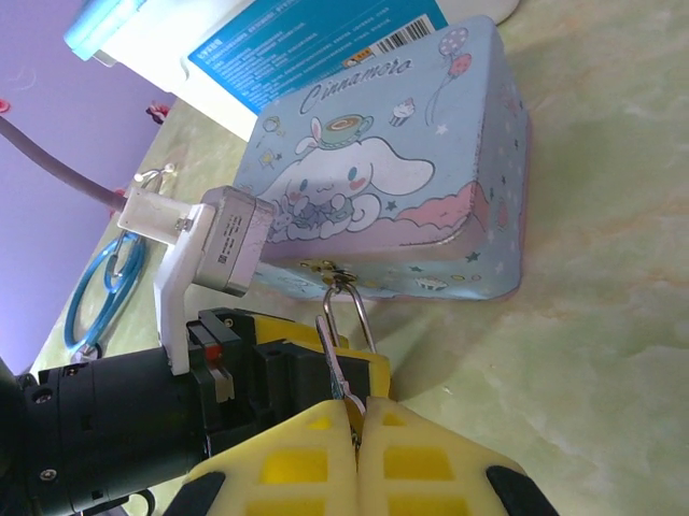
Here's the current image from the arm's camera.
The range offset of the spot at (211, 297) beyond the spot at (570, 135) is 14.7 cm.
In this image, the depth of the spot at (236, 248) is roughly 17.0 cm.
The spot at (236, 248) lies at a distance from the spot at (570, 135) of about 19.3 cm.
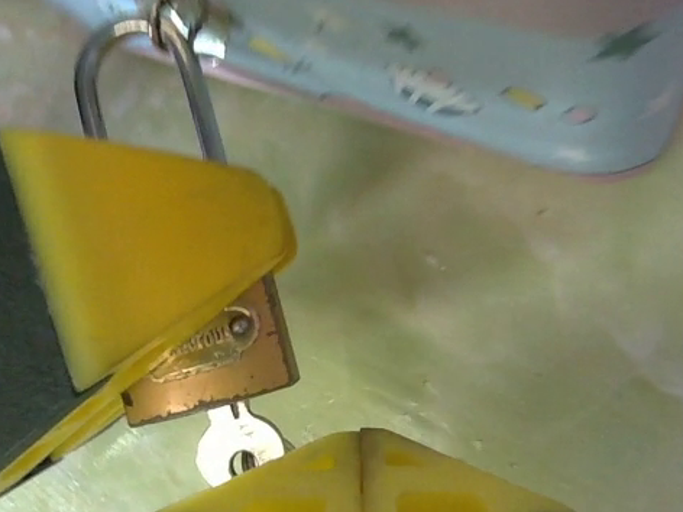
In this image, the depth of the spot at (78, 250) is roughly 7.1 cm.
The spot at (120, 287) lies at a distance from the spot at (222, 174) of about 2.4 cm.
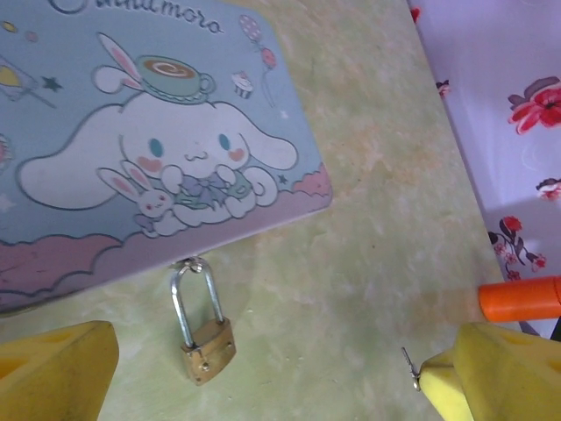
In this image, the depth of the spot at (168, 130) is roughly 14.6 cm.
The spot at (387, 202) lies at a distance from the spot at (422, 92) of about 28.3 cm.
